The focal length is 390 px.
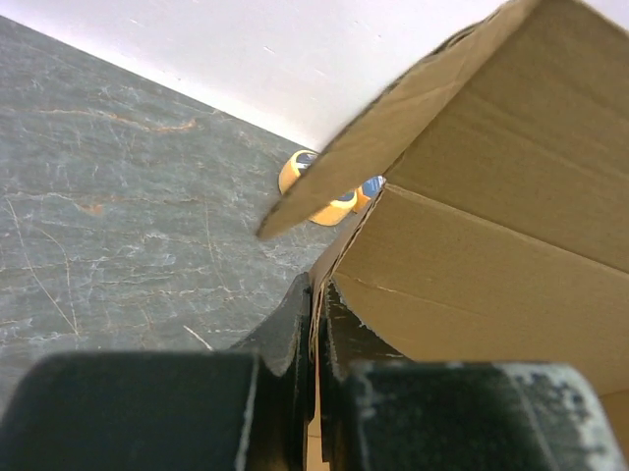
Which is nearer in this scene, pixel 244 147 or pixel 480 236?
pixel 480 236

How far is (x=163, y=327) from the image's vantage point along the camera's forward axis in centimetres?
29.8

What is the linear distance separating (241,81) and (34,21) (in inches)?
10.11

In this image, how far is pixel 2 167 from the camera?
1.025 ft

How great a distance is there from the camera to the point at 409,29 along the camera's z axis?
572mm

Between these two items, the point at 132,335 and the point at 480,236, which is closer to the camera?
the point at 480,236

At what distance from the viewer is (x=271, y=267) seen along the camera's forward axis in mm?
409

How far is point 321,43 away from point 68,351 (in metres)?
0.503

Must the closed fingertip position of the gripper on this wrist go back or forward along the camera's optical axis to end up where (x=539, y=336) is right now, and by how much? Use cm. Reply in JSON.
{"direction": "forward", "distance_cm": 6.2}

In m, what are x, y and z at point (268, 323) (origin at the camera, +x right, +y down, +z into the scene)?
(-0.013, 0.022, 0.098)

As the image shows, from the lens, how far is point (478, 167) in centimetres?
11.6

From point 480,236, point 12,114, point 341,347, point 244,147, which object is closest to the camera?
point 341,347

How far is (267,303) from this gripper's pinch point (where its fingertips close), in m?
0.233

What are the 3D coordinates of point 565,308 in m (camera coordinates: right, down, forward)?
(0.121, 0.036, 0.189)

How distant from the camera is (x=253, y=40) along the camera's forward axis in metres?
0.540

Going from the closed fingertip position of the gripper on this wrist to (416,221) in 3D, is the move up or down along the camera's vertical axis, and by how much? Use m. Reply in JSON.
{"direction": "up", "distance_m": 0.025}

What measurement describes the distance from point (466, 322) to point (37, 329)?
0.266 meters

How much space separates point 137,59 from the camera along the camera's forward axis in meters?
0.524

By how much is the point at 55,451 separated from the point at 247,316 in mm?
328

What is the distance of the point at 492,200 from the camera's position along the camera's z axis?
0.127 meters

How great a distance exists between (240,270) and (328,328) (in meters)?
0.300

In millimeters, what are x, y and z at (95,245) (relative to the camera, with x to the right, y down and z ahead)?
(-184, 8, 312)

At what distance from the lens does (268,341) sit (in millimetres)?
85

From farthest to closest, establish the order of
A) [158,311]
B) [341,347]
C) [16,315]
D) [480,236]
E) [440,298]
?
[158,311] > [16,315] > [440,298] > [480,236] > [341,347]

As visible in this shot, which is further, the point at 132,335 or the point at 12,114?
the point at 12,114

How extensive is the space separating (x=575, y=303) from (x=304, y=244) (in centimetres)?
31.5

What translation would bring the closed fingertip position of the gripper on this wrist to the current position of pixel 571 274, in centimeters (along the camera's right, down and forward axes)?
(11.1, -0.3, 1.6)
